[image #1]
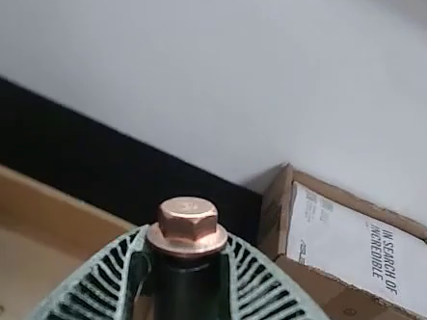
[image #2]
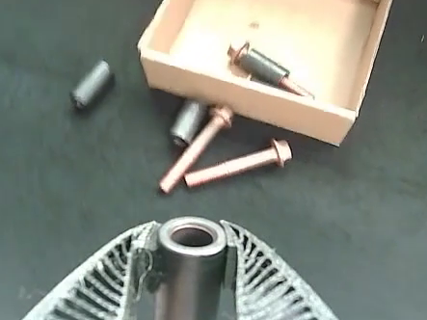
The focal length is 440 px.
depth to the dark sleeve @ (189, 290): 12 cm
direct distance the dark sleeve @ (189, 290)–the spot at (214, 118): 23 cm
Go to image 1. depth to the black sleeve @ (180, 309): 12 cm
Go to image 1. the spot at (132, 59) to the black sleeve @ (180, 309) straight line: 33 cm
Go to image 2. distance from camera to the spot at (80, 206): 32 cm
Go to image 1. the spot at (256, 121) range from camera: 44 cm
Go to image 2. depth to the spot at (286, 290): 10 cm
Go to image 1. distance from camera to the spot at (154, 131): 46 cm
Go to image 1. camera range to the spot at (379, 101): 41 cm
